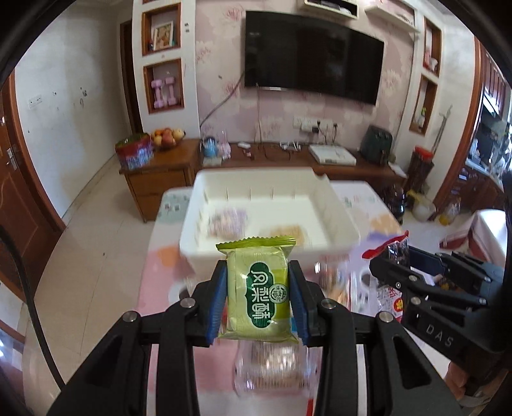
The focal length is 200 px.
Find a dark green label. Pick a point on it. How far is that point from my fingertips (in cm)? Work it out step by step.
Where the fingertips would meet: at (254, 268), depth ≈ 13.1 cm
Dark green label: at (260, 279), depth ≈ 10.5 cm
Forward = object depth - fingertip depth = 10.5 - 13.1 = -2.6 cm
Right of the fingertips ≈ 0.3 cm
Down from the fingertips ≈ 0.0 cm
Distance = √(forward² + right² + down²) = √((-2.6)² + 0.3² + 0.0²) = 2.6 cm
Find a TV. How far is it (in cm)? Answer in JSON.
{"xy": [290, 51], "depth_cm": 98.1}
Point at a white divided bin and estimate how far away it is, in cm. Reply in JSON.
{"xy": [276, 198], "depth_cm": 52.6}
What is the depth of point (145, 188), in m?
1.141
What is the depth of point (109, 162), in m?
2.047
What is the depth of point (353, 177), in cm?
132.4
